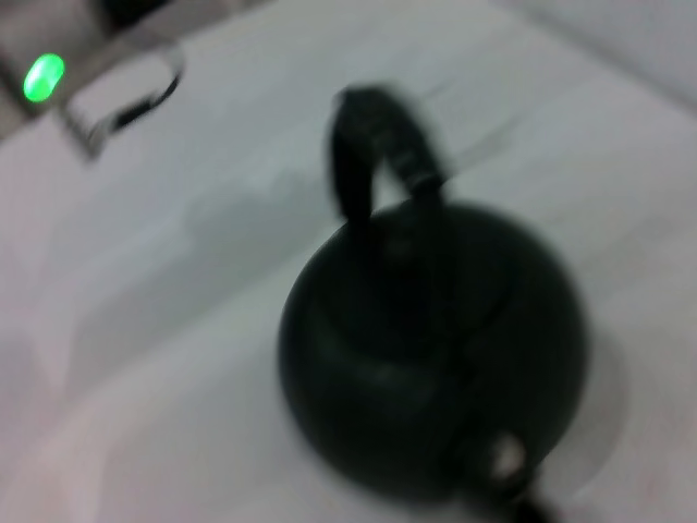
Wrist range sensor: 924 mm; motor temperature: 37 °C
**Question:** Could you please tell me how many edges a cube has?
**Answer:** A cube has 12 edges.

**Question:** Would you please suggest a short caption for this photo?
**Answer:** Dark kettle-like object on a pale surface

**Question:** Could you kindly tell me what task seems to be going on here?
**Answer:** The camera seems to be viewing a dark kettle-like object from above, perhaps to pick it up, though the exact task isn't clear.

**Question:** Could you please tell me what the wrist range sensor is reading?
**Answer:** The wrist range sensor is reading 924 mm.

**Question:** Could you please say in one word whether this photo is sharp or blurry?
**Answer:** Blurry

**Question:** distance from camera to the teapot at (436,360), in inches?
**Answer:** 9.2 in.

